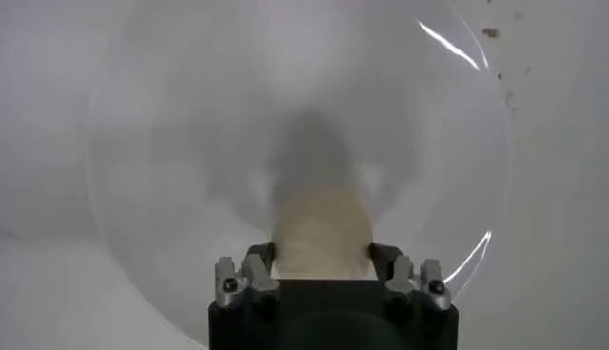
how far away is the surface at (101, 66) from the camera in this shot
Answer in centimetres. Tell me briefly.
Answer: The surface at (101, 66) is at a depth of 23.5 centimetres.
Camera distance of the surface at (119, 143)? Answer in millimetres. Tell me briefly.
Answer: Relative to the camera, the surface at (119, 143) sits at a depth of 228 millimetres.
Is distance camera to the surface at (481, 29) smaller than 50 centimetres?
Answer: Yes
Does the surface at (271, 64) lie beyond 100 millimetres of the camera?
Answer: Yes
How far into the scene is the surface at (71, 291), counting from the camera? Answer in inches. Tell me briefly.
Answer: The estimated depth of the surface at (71, 291) from the camera is 9.2 inches.
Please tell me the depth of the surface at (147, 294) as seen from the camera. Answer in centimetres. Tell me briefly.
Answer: The surface at (147, 294) is at a depth of 23.7 centimetres.
